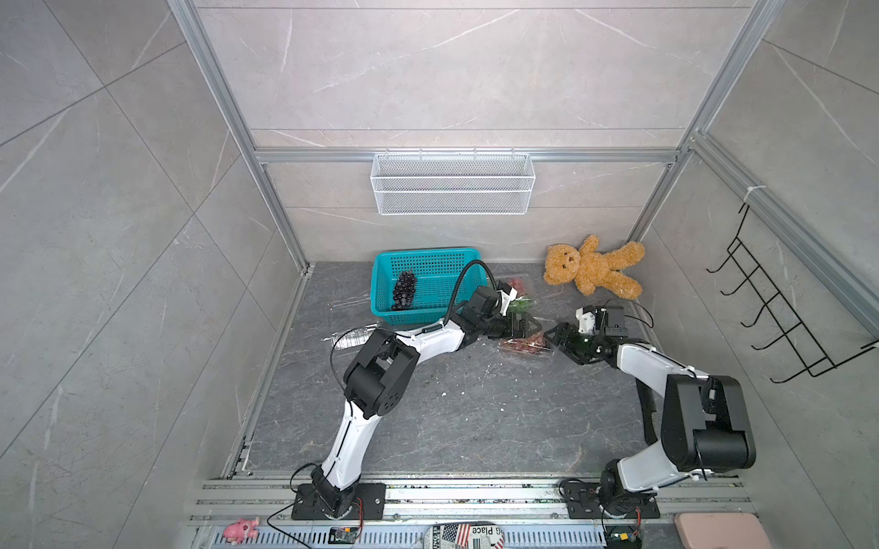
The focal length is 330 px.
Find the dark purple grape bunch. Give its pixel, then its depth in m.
(403, 291), 1.107 m
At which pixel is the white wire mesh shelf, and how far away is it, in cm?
(401, 188), 90.0 cm
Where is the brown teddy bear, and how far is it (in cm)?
(586, 265), 112.7 cm
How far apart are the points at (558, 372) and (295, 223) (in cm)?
97.0
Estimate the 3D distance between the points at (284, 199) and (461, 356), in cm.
74.7
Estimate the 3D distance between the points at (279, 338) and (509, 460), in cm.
80.1
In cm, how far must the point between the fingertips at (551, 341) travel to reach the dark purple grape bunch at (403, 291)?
49.1
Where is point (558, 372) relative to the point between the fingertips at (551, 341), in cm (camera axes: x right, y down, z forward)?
2.3, 9.3, 1.5
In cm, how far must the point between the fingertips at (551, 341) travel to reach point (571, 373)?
11.3
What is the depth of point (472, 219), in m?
1.126
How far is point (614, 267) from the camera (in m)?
1.126
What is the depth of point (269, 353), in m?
1.061
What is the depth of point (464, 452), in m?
0.825
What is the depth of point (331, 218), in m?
1.107
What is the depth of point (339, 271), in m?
1.216
